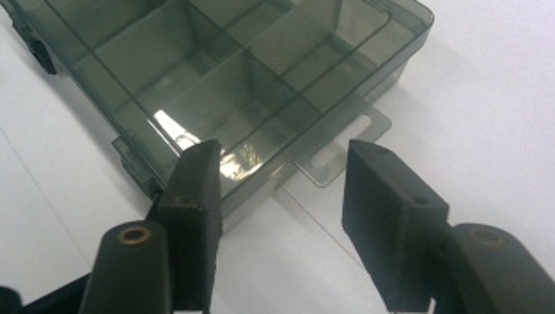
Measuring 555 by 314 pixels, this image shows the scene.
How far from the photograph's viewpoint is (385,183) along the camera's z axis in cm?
8.2

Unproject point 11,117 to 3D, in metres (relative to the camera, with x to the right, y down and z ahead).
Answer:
(-0.155, -0.023, 0.212)

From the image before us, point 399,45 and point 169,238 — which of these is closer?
point 169,238

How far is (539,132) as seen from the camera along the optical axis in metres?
0.198

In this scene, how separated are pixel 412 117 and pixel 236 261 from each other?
11.4 centimetres

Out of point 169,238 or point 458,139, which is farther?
point 458,139

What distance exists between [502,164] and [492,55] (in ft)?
0.211

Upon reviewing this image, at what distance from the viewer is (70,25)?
17.9 cm

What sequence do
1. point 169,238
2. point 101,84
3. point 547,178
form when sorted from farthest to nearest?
point 547,178, point 101,84, point 169,238

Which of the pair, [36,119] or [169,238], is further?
[36,119]

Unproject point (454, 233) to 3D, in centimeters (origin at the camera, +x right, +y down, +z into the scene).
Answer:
(3.2, 1.4, 7.3)

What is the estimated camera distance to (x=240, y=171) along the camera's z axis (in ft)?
0.507

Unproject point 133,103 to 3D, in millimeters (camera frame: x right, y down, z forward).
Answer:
(-62, -23, 160)

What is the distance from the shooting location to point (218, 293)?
0.171m

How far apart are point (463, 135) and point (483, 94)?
27 mm

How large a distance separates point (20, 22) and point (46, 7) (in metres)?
0.040

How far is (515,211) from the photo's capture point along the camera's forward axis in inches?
7.19

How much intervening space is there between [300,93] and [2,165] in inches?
6.56

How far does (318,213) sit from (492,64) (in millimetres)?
126

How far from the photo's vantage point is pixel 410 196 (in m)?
0.076

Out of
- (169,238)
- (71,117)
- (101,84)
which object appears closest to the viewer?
(169,238)

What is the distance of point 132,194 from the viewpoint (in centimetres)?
19.1

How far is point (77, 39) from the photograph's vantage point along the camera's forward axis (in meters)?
0.175
